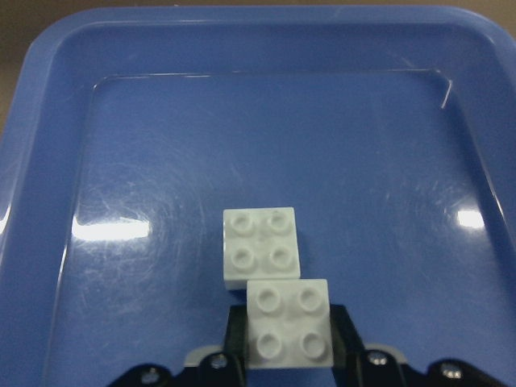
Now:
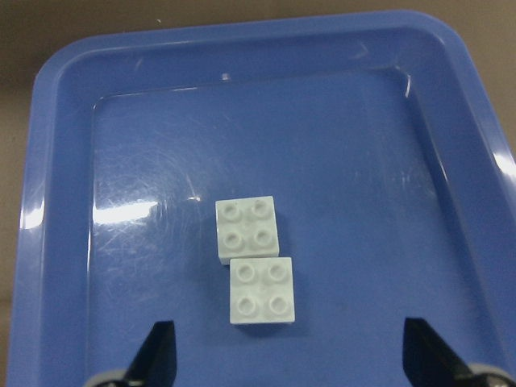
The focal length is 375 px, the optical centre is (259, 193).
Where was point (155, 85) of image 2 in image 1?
[164, 69]
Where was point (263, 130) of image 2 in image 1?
[283, 127]
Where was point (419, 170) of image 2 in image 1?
[463, 185]
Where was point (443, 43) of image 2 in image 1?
[495, 45]
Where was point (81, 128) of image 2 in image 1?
[75, 108]
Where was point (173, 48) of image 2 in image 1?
[189, 27]
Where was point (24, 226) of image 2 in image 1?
out of view
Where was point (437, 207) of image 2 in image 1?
[484, 229]
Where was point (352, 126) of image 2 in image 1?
[386, 131]
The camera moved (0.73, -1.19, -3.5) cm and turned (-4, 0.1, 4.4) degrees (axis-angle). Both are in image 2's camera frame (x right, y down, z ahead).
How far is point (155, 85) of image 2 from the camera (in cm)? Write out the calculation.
Match in image 1: (164, 69)
Lens distortion: small
With the camera's turn undone = (164, 69) rotated by (4, -0.1, -4.4) degrees = (150, 47)
Shift in y = 47 - 85 = -38 px
Pixels from centre = 47 - 193 = -146 px
Depth = (focal length * move down - pixels from centre * move ahead) / shift = (375 * (-1.19) - (-146) * (-3.5)) / (-38) = (-446.25 - 511) / (-38) = -957.25 / (-38) = 25.2 cm
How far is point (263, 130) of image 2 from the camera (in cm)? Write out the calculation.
Match in image 1: (283, 127)
Lens distortion: small
With the camera's turn undone = (283, 127) rotated by (4, -0.1, -4.4) degrees = (276, 98)
Shift in y = 98 - 130 = -32 px
Pixels from centre = 98 - 193 = -95 px
Depth = (focal length * move down - pixels from centre * move ahead) / shift = (375 * (-1.19) - (-95) * (-3.5)) / (-32) = (-446.25 - 332.5) / (-32) = -778.75 / (-32) = 24.3 cm
